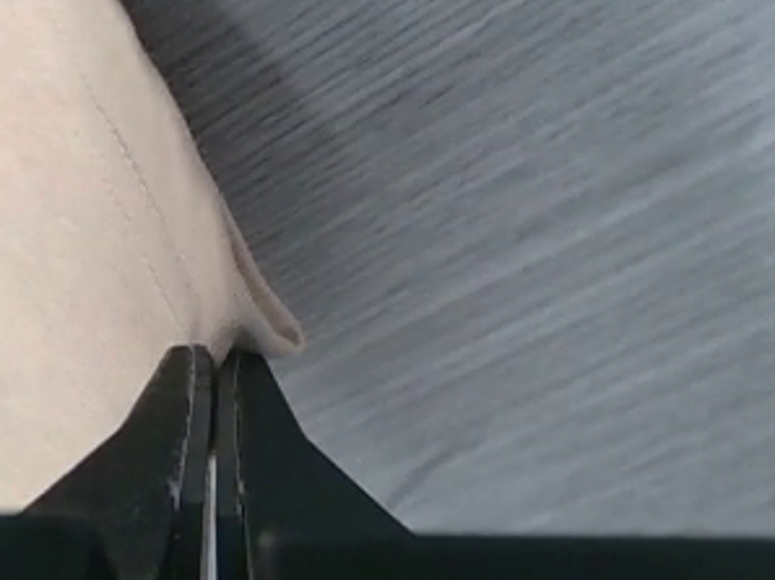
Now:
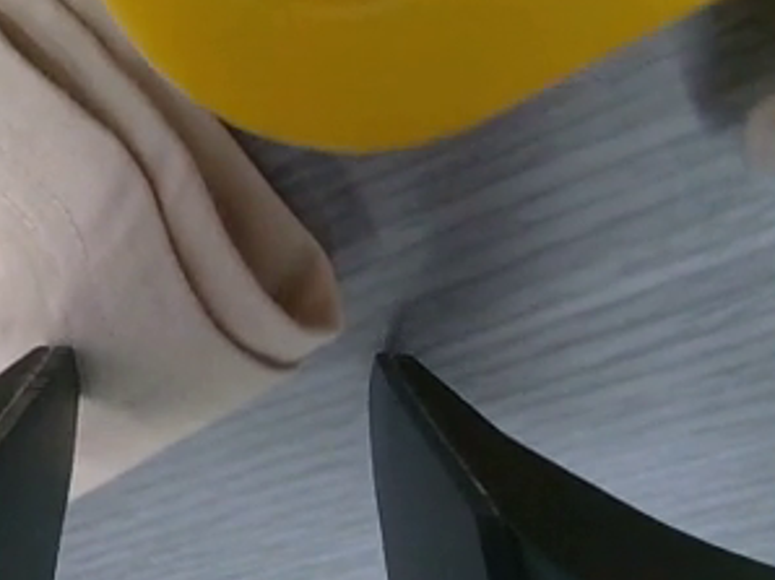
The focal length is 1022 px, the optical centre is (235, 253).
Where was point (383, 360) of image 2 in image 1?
on the gripper
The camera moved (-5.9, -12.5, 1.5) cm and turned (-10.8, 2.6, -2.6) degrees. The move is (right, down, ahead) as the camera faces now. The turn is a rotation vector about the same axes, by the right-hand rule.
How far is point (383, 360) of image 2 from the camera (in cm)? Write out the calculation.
Match in image 1: it moves with the camera, so can't triangulate
Depth by eye ≈ 13.9 cm
